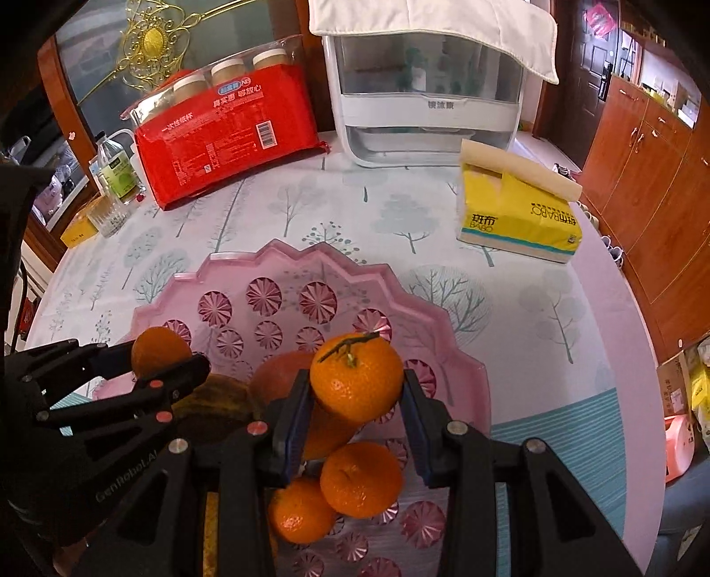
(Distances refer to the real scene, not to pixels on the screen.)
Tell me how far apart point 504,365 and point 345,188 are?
273 millimetres

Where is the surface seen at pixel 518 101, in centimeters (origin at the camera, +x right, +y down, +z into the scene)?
(21.4, -26.8, 23.1)

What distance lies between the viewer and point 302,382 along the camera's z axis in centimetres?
10.6

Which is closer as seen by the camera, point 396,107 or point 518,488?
point 518,488

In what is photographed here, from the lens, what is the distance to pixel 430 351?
0.479 feet

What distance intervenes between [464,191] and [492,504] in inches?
10.20

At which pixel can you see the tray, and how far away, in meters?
[443,337], 0.140 meters

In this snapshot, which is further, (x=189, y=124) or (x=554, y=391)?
(x=189, y=124)

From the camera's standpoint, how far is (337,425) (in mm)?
134

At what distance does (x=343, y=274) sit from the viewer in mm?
174

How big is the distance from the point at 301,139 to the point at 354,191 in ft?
0.454

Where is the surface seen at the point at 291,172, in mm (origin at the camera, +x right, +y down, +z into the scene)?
(-97, -198, 363)

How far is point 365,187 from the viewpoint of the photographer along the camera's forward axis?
12.69 inches

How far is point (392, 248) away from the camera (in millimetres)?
264

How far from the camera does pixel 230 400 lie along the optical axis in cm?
16.7

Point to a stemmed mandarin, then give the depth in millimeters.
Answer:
(355,368), 100 millimeters

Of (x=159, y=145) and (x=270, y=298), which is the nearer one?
(x=270, y=298)

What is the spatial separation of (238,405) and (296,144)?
14.23 inches

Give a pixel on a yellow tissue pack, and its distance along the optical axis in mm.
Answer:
[519,213], 211 mm

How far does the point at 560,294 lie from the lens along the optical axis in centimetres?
21.8
